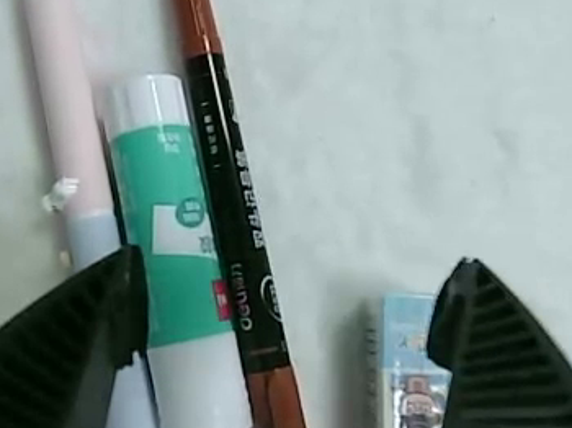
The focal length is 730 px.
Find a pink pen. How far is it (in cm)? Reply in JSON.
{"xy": [58, 111], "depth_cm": 18.3}
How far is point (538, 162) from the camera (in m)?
0.188
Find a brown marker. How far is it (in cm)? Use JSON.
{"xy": [226, 209], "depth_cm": 17.5}
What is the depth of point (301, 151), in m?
0.188
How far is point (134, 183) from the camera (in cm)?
17.0
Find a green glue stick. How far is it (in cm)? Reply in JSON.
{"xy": [169, 240], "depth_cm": 16.7}
